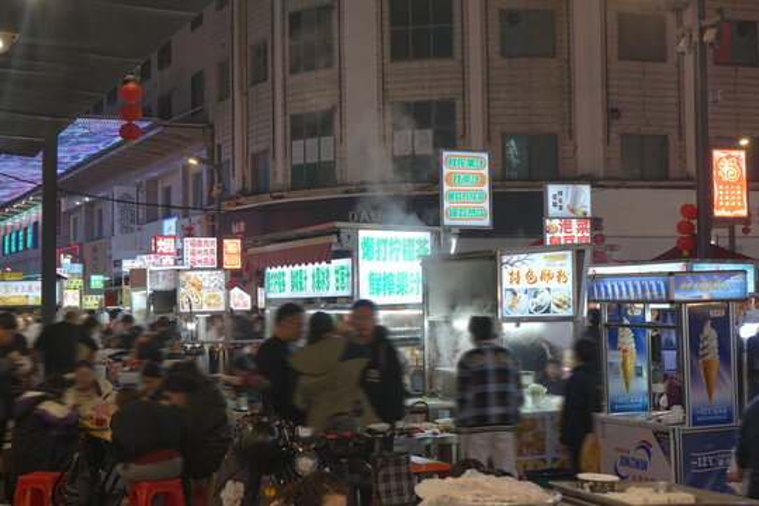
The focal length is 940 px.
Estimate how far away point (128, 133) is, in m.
14.258
